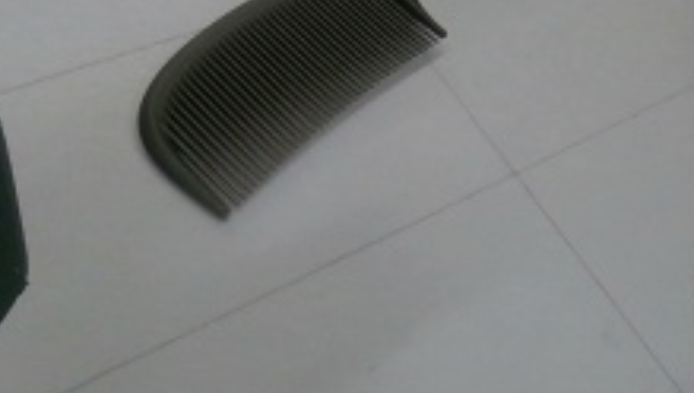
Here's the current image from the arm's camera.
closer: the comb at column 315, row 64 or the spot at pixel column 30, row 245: The spot at pixel column 30, row 245.
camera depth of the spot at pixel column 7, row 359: 17 cm.
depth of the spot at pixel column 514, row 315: 20 cm.
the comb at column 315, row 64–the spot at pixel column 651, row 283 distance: 13 cm.
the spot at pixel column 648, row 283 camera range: 22 cm.
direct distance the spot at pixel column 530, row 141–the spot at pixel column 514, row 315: 6 cm.
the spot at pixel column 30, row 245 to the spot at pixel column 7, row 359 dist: 3 cm.
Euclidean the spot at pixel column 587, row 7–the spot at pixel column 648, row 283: 12 cm.
